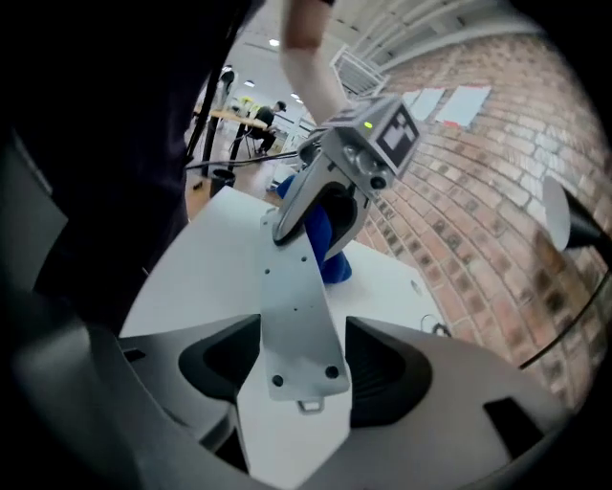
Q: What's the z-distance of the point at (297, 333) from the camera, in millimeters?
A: 88 millimeters
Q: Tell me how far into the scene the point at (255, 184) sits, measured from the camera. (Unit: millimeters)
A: 1900 millimeters
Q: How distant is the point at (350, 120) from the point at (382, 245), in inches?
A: 24.3 inches
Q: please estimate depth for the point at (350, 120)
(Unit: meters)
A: 0.101 meters
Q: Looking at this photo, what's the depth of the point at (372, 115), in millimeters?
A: 92 millimeters
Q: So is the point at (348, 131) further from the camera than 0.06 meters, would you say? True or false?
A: true
